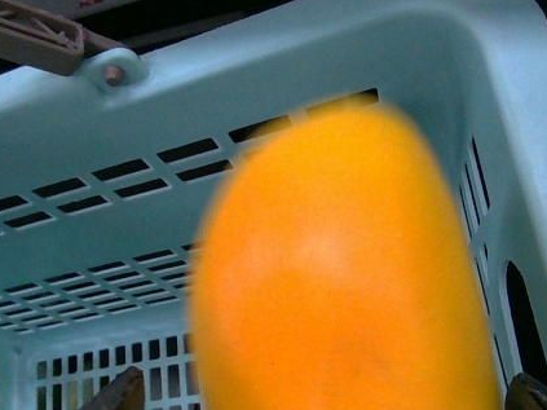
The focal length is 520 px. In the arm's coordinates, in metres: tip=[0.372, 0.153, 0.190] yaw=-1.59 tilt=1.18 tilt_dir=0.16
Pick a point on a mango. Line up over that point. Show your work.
Mango: at (345, 371)
Going straight down, the gripper lands at: (321, 389)
Error right in the picture ≈ 0.008 m
Error up in the picture ≈ -0.002 m
Picture right, in the arm's axes = (cos(yaw), sin(yaw)) = (cos(-1.59), sin(-1.59)) = (-0.019, -1.000)
Picture up, in the arm's axes = (-sin(yaw), cos(yaw)) = (1.000, -0.019)
Move = error right · picture right + error up · picture up = 0.008 · (-0.019, -1.000) + (-0.002) · (1.000, -0.019) = (-0.002, -0.008) m
Target = tip + move = (0.372, 0.153) + (-0.002, -0.008) = (0.370, 0.145) m
Distance to move = √((-0.002)² + (-0.008)²) = 0.008 m
Lined up to begin with (within 0.02 m)? 0.008 < 0.02, so yes
